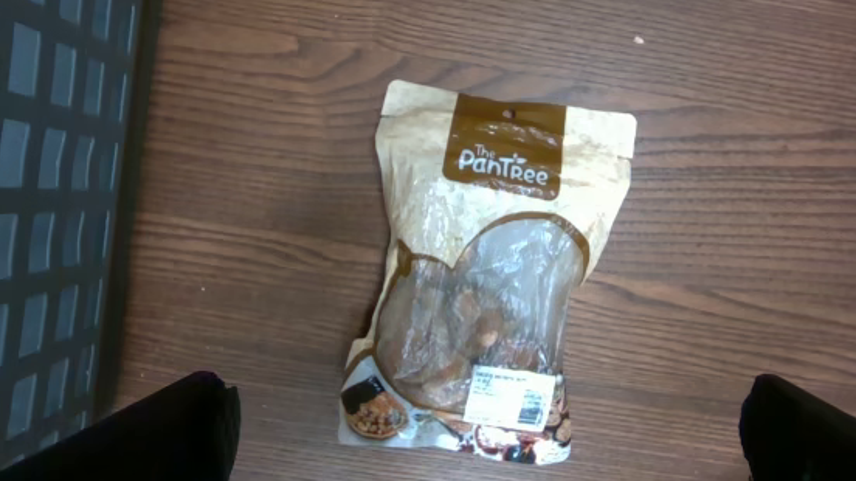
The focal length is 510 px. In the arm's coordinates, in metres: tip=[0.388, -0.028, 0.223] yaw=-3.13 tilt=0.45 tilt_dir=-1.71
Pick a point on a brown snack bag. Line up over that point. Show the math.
Brown snack bag: pixel (507, 171)
Where the gripper would land: (449, 280)
Gap right in the picture ≈ 0.034 m
Gap up in the picture ≈ 0.064 m
Picture right, in the arm's axes = (cos(yaw), sin(yaw)) = (cos(-3.13), sin(-3.13)) = (-1.000, -0.012)
Picture up, in the arm's axes = (-sin(yaw), cos(yaw)) = (0.012, -1.000)
Move = gap right × picture right + gap up × picture up = 0.034 × (-1.000, -0.012) + 0.064 × (0.012, -1.000) = (-0.033, -0.064) m
New position = tip + move = (0.388, -0.028) + (-0.033, -0.064) = (0.355, -0.092) m
Distance to move = √((-0.033)² + (-0.064)²) = 0.072 m
Lined up before the move (within 0.02 m)? 0.072 ≥ 0.02, so no
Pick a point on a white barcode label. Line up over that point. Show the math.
White barcode label: pixel (510, 394)
Where the gripper would land: (449, 280)
Gap right in the picture ≈ 0.036 m
Gap up in the picture ≈ -0.067 m
Picture right, in the arm's axes = (cos(yaw), sin(yaw)) = (cos(-3.13), sin(-3.13)) = (-1.000, -0.012)
Picture up, in the arm's axes = (-sin(yaw), cos(yaw)) = (0.012, -1.000)
Move = gap right × picture right + gap up × picture up = 0.036 × (-1.000, -0.012) + (-0.067) × (0.012, -1.000) = (-0.037, 0.067) m
New position = tip + move = (0.388, -0.028) + (-0.037, 0.067) = (0.351, 0.039) m
Distance to move = √((-0.037)² + 0.067²) = 0.077 m
Lined up before the move (within 0.02 m)? 0.077 ≥ 0.02, so no
